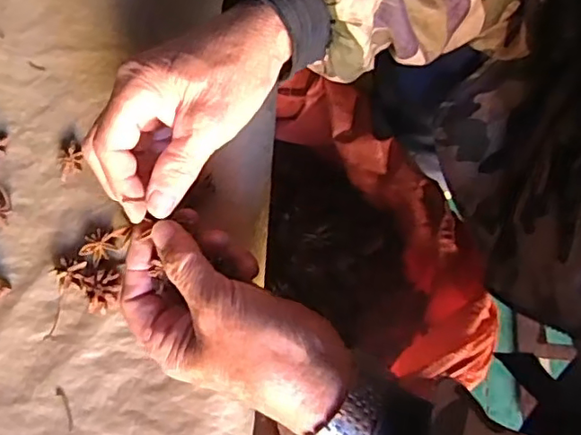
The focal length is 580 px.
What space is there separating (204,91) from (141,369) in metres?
0.187

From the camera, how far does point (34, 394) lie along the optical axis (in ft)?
1.204

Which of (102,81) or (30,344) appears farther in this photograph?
(102,81)

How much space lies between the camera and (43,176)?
0.398 meters

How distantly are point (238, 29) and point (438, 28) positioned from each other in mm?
133

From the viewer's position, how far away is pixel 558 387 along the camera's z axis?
0.468 meters

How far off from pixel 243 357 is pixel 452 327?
14.41 inches

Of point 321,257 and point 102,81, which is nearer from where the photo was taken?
point 102,81

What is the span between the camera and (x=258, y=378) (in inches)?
11.49

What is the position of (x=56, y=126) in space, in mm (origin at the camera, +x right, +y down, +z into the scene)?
(-172, -67, 406)

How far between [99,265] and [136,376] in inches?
2.94

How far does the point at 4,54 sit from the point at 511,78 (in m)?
0.385

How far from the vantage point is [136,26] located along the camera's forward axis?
41.7cm

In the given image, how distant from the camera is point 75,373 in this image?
0.371 metres

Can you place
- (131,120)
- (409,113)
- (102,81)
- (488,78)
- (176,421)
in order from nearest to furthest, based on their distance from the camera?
(131,120) → (176,421) → (102,81) → (488,78) → (409,113)

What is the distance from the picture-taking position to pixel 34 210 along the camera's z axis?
39.3 centimetres

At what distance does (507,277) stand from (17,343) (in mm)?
366

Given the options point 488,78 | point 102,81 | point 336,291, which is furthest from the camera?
point 336,291

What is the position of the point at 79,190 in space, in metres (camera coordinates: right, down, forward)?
(-0.149, -0.018, 0.395)

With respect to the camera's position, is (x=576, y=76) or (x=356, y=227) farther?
(x=356, y=227)

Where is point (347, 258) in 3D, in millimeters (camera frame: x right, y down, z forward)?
(58, 41, 633)

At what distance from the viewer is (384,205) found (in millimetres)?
681

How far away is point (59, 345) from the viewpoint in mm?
374
